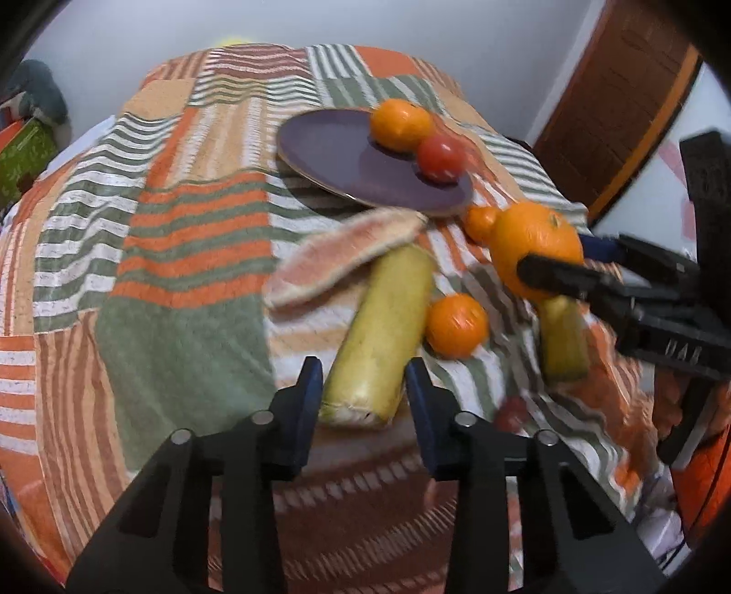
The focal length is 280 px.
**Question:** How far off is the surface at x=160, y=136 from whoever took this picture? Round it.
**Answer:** Roughly 21 cm from the viewpoint.

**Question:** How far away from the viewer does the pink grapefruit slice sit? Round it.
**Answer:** Around 16 cm.

